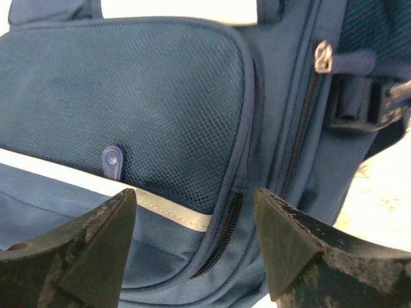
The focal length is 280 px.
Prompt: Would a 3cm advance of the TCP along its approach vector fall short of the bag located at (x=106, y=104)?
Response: Yes.

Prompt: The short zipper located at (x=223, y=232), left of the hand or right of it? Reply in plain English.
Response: With respect to the fingers, the short zipper located at (x=223, y=232) is located on the right.

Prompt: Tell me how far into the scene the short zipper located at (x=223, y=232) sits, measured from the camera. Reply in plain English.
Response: Along the camera's viewing axis, the short zipper located at (x=223, y=232) is 14.9cm out.

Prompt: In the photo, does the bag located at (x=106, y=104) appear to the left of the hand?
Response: Yes.

